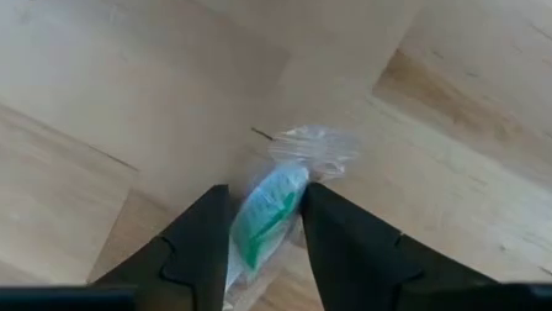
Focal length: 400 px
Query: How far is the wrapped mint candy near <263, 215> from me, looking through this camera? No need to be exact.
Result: Around 4 inches.
